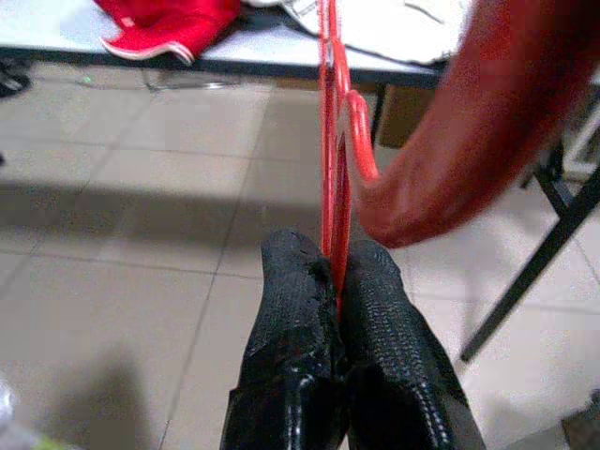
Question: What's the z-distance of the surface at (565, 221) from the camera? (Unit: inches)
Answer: 24.8 inches

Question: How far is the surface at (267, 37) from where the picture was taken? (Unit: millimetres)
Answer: 423 millimetres

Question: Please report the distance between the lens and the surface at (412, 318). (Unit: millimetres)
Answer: 65 millimetres

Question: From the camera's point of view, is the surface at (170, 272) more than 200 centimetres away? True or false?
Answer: False

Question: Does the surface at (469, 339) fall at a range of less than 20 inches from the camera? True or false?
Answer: False

